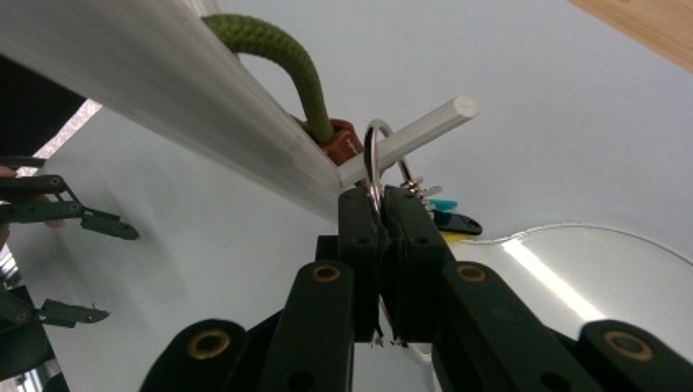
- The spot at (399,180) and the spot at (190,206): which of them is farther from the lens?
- The spot at (190,206).
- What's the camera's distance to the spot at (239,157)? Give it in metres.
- Approximately 0.078 m.
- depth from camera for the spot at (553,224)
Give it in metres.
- Approximately 0.223 m.
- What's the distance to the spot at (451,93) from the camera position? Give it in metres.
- Approximately 0.268 m.
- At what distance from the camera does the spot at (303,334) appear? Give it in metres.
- Approximately 0.055 m.
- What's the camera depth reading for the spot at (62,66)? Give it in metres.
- Approximately 0.044 m.
